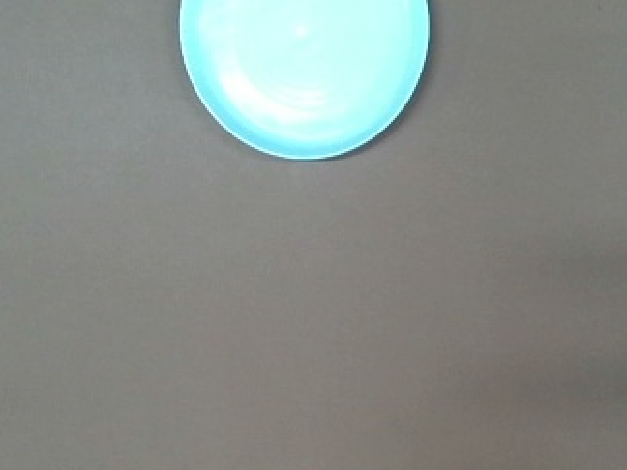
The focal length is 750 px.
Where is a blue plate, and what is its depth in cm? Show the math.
Location: (302, 2)
Edges: (180, 25), (428, 25)
Apparent size = 428 − 180 = 248 px
Real size ≈ 18.4 cm
Depth = focal length × real size ÷ apparent size = 750 × 18.4 ÷ 248 = 55.6 cm
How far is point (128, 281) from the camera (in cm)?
61.9
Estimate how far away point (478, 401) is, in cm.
62.9
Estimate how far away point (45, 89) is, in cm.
58.6
